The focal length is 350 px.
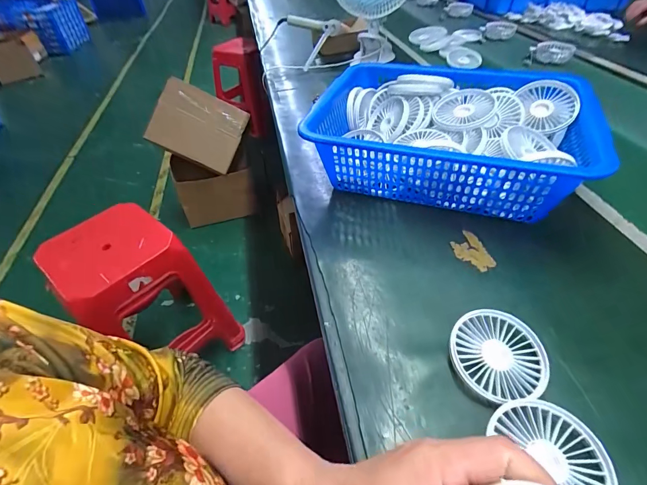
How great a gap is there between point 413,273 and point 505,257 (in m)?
0.12

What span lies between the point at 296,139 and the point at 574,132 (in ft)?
1.44

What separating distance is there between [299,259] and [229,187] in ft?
1.34

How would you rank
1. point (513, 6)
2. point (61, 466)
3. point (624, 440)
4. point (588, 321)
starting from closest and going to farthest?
point (61, 466) → point (624, 440) → point (588, 321) → point (513, 6)

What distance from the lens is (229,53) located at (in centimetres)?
171.3

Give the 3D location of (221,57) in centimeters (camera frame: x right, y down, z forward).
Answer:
(-53.4, -96.4, 180.5)

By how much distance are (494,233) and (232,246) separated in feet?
3.82

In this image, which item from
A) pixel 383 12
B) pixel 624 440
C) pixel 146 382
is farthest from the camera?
pixel 383 12

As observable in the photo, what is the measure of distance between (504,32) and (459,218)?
38.95 inches

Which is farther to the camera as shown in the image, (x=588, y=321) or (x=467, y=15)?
(x=467, y=15)

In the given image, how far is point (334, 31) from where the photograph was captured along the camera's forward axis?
101.4 cm

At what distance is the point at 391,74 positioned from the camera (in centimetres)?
62.8

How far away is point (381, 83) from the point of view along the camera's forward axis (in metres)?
0.65

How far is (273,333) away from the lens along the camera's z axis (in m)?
1.19

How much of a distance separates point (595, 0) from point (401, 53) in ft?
2.94

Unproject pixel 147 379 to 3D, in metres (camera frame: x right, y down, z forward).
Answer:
(-0.133, 0.103, 0.261)

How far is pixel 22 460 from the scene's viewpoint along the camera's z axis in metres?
0.15

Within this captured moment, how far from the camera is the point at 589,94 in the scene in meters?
0.49

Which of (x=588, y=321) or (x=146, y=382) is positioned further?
(x=588, y=321)

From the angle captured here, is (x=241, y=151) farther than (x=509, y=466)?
Yes

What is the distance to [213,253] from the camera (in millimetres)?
1434

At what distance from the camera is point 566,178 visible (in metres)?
0.39

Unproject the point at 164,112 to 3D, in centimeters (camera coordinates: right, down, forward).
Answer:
(-58.5, -48.1, 127.6)
